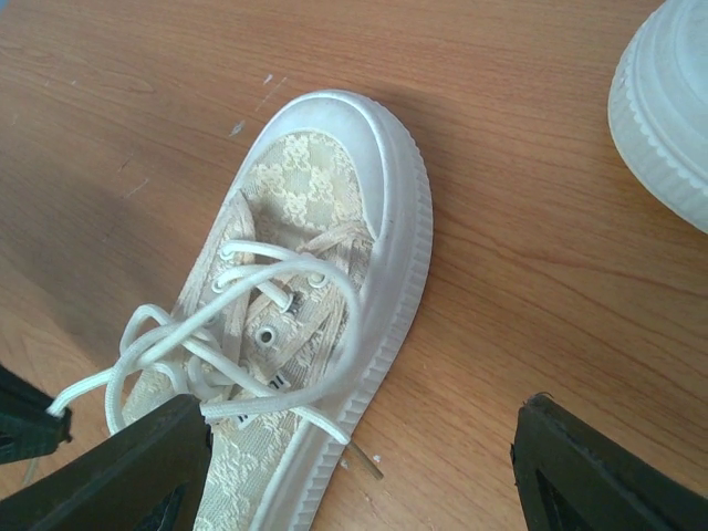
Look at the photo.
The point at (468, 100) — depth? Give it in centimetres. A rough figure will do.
Roughly 22 cm from the viewpoint.
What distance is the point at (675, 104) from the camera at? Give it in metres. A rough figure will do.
The point at (675, 104) sits about 0.14 m away.
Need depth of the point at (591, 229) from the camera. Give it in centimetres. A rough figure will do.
Somewhere near 18 cm.
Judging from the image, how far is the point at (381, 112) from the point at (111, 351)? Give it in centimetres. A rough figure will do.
Estimated: 21 cm.
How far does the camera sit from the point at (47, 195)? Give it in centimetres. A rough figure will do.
The point at (47, 195) sits about 34 cm away.
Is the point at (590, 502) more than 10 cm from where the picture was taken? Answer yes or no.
no
